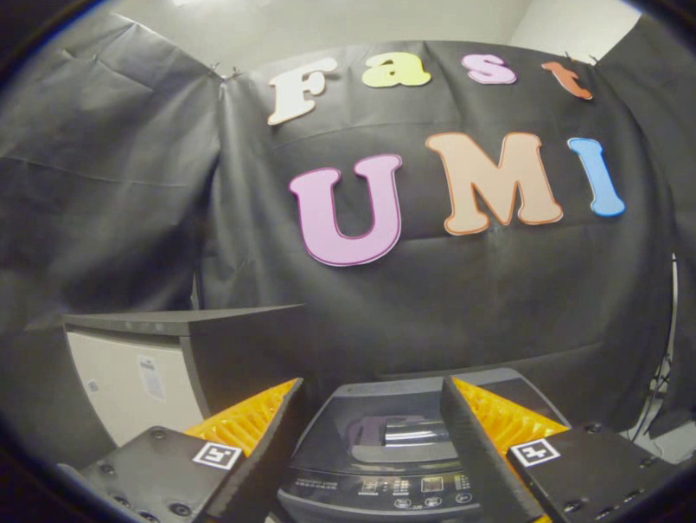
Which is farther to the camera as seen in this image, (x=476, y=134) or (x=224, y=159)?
(x=224, y=159)

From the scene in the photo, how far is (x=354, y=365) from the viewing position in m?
0.546

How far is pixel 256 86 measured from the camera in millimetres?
750

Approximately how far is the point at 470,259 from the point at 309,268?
13.01 inches

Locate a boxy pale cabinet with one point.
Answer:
[131, 381]

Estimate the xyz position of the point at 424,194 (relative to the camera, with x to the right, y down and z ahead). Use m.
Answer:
(0.152, -0.157, 0.543)

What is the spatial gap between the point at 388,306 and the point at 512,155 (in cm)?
46.4

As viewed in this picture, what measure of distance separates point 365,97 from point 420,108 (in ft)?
0.509

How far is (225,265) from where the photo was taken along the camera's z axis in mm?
652

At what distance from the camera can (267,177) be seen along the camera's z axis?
2.173ft

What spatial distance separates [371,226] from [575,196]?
0.466m

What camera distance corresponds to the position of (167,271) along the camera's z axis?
642 mm

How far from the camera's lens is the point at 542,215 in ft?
1.557

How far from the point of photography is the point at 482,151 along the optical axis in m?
0.523

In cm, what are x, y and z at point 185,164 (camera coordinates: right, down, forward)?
(-46.5, -31.3, 66.0)

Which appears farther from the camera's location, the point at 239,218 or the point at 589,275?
the point at 239,218

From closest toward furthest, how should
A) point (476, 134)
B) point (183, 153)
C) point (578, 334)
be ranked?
point (578, 334) → point (476, 134) → point (183, 153)

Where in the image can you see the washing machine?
(391, 468)

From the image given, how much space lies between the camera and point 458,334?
0.500 m
